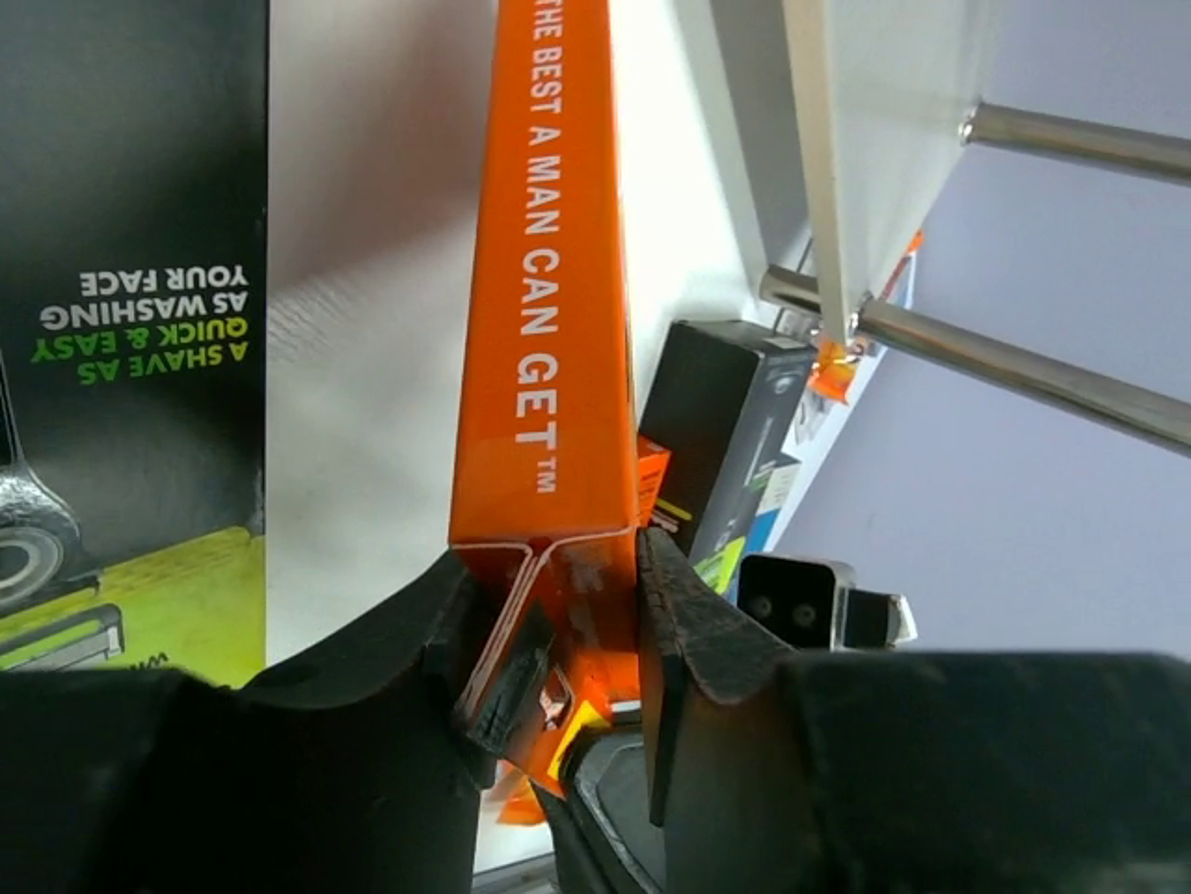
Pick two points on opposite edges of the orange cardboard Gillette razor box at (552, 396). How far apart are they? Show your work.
Actual size ≈ 2.5 cm
Edge pixels: (462, 396), (631, 396)
Size in the image = 631 - 462 = 169 px
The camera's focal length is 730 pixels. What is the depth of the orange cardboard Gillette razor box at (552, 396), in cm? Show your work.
Depth = focal length * actual size / size in the image = 730 * 2.5 / 169 = 10.8 cm
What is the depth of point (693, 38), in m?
0.301
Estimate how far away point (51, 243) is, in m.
0.103
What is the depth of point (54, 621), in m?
0.129
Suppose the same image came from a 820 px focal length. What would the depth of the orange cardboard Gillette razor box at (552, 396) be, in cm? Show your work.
Depth = focal length * actual size / size in the image = 820 * 2.5 / 169 = 12.1 cm
